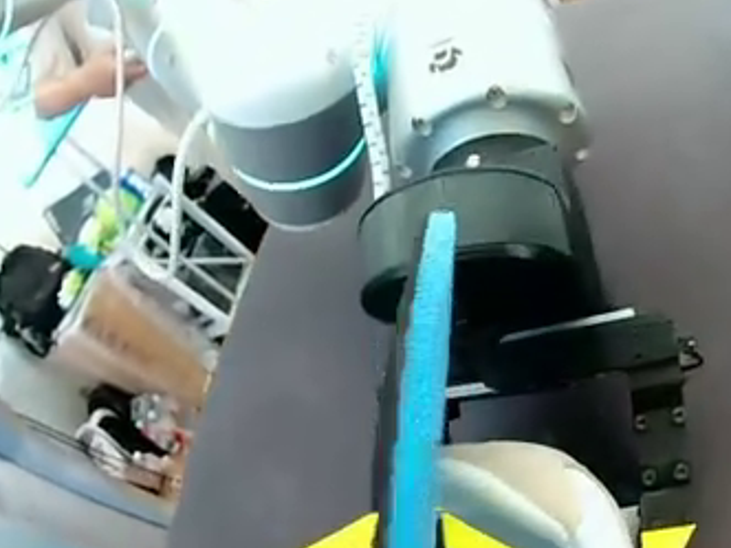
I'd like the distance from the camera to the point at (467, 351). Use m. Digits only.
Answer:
0.172
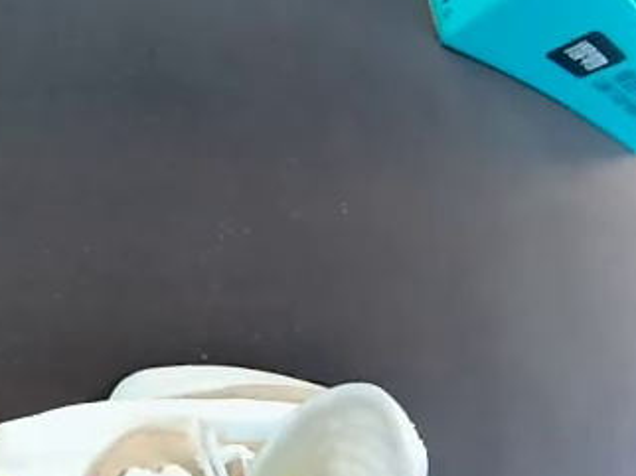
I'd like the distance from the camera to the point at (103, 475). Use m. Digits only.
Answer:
0.118
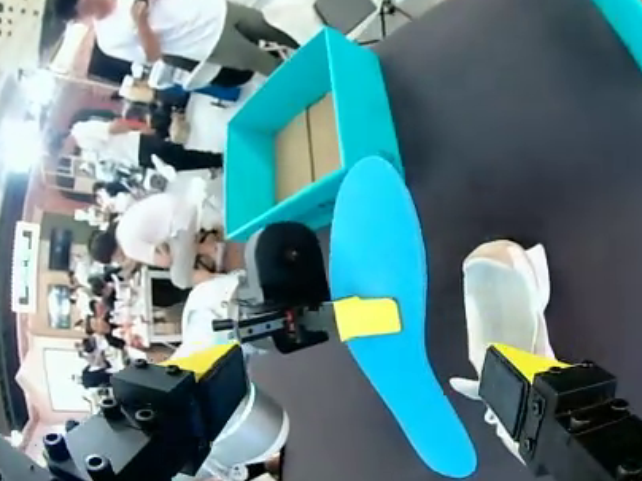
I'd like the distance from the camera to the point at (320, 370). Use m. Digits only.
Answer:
0.651
